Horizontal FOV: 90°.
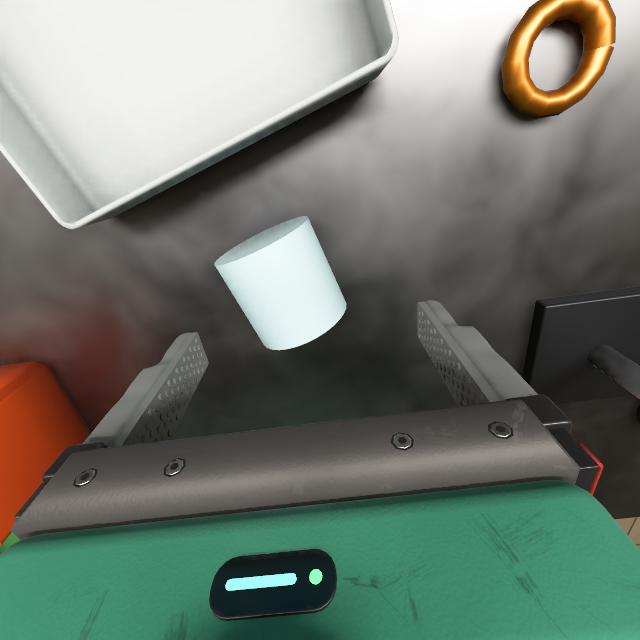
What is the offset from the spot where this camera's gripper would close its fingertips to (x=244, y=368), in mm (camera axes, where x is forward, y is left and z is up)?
(80, 52, -30)

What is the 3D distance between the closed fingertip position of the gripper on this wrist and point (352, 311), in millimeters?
68

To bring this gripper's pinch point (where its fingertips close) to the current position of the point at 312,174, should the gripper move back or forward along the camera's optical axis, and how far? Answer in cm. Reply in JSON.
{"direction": "forward", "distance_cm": 2.0}

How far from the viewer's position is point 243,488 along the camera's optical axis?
6.4 centimetres

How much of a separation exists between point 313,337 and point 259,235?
2.76 inches

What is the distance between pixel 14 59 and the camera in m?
0.15

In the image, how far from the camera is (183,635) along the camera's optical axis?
0.145 ft

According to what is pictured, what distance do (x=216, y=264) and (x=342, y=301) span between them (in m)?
0.07

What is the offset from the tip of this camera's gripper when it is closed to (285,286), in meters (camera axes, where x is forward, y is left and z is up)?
(-0.008, 0.011, 0.023)

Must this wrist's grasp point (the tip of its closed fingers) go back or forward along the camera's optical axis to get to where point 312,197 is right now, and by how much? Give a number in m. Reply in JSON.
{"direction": "forward", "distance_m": 0.025}

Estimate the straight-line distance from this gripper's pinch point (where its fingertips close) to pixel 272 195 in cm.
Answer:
8.7

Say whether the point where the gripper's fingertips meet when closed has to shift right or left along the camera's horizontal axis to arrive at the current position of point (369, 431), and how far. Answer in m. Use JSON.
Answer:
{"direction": "right", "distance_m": 0.017}

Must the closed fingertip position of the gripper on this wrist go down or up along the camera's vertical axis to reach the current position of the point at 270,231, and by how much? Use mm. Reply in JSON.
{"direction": "up", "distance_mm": 58}

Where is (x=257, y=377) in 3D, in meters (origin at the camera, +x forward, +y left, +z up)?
(0.249, 0.049, -0.045)

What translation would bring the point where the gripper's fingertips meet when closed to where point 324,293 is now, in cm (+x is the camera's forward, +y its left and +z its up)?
(0.3, -0.8, 2.1)

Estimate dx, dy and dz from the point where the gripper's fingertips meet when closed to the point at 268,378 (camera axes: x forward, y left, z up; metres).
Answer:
(0.085, 0.034, -0.039)

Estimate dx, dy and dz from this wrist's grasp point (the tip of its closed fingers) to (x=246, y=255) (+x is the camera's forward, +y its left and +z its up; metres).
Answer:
(-0.015, 0.029, 0.037)

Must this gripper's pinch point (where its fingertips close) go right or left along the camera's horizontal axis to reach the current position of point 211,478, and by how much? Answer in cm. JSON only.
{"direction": "left", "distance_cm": 1.7}

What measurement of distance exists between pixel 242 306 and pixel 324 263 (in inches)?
1.96

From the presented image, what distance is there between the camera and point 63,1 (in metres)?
0.15
